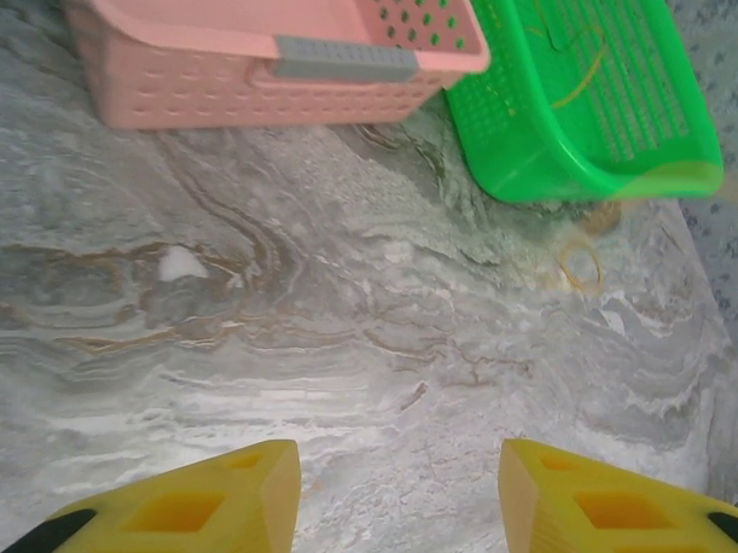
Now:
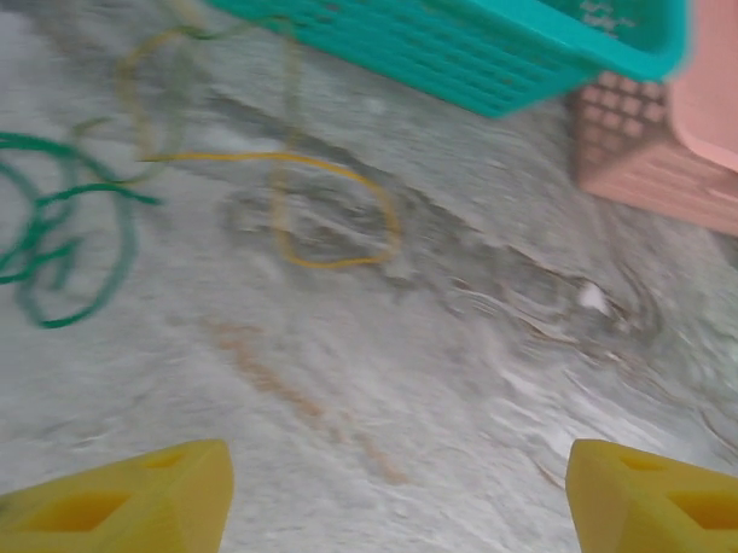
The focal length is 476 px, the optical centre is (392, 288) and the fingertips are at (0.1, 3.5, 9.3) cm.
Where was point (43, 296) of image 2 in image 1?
out of view
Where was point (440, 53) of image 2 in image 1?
out of view
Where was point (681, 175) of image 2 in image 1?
[202, 75]
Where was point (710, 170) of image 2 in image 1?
[220, 60]
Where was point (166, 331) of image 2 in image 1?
out of view
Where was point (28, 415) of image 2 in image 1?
out of view
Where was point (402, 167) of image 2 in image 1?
out of view
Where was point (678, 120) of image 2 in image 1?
[101, 1]
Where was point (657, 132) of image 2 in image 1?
[97, 24]
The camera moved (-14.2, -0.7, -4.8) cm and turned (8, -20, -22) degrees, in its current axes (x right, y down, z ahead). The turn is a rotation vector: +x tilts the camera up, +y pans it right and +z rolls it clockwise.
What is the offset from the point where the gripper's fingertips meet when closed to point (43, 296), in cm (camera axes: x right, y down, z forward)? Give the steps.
In image 1: out of view, so can't triangulate
Depth by eye: about 19.5 cm
Right of the camera: about -14.5 cm
Down from the camera: about 0.4 cm
From the fingertips = (right, down, depth) - fingertips = (-14.5, 0.4, 19.5) - (0.1, 3.5, 9.3) = (-14.6, -3.1, 10.2) cm
Between the fingers? no
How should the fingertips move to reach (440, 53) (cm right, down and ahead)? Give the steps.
In image 1: out of view, so can't triangulate
Depth by eye: about 23.7 cm
Right of the camera = (x - centre x) * depth / focal length = (440 - 392) * 23.7 / 476 = 2.4 cm
Down from the camera = (y - centre y) * depth / focal length = (53 - 288) * 23.7 / 476 = -11.7 cm
From the fingertips = (right, down, depth) - fingertips = (2.4, -11.7, 23.7) - (0.1, 3.5, 9.3) = (2.3, -15.2, 14.4) cm
Between the fingers? no
